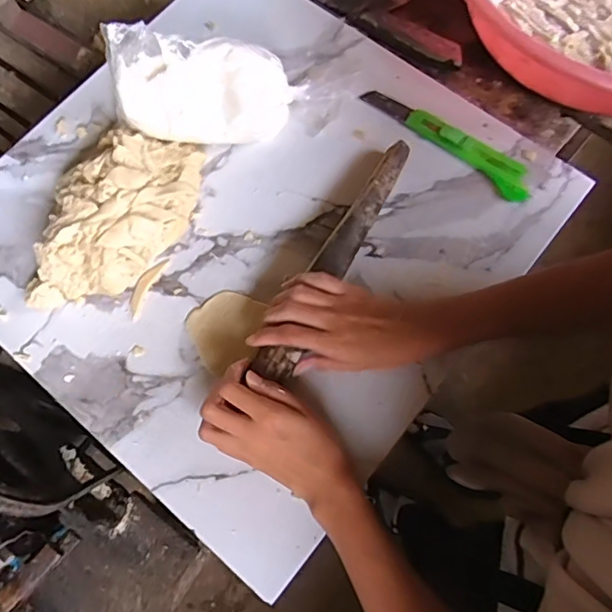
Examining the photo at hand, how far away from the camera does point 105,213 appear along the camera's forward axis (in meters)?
0.471

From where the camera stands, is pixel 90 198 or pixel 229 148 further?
pixel 229 148

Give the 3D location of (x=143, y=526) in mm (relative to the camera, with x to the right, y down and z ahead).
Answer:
(-203, 276, 647)

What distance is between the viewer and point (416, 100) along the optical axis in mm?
547

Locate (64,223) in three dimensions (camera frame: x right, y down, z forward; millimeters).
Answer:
(-219, -75, 470)

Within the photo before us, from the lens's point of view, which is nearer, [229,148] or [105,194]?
[105,194]

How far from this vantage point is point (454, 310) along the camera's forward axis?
43.4 cm

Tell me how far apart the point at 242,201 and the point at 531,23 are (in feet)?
1.246

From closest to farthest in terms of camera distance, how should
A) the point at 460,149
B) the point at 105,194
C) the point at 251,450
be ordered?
the point at 251,450
the point at 105,194
the point at 460,149

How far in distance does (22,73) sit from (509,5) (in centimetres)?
93.1

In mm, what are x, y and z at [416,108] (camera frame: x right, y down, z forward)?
(116, -207, 543)

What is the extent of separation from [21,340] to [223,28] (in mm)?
406

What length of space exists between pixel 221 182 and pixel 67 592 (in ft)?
1.716

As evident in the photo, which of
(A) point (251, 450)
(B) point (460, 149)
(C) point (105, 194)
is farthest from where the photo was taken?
(B) point (460, 149)

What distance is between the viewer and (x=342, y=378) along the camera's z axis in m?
0.466

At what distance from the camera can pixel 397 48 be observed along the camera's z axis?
1.879 ft

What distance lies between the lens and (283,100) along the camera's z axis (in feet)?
1.728

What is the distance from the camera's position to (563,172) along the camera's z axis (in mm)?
520

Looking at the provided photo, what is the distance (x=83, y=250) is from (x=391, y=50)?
1.283ft

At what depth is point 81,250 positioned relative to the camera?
18.53 inches

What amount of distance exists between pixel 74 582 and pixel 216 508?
31.9 centimetres

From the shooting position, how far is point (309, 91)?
539 mm
